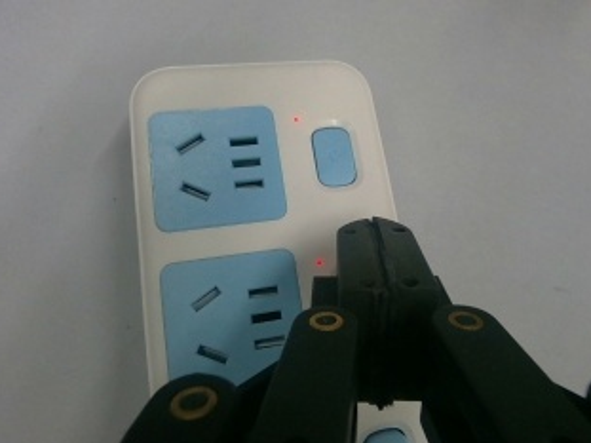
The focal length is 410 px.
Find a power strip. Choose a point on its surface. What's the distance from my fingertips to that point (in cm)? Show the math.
Where the fingertips would meet: at (367, 255), depth: about 11.4 cm
Power strip: at (261, 172), depth: about 11.6 cm
Forward = object depth - fingertip depth = 11.6 - 11.4 = 0.2 cm
Right of the fingertips: about -3.0 cm
Down from the fingertips: about -2.3 cm
Distance = sqrt(forward^2 + right^2 + down^2) = sqrt(0.2^2 + (-3.0)^2 + (-2.3)^2) = 3.8 cm
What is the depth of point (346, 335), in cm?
6.7
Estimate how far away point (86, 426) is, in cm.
12.1
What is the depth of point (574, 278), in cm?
15.7
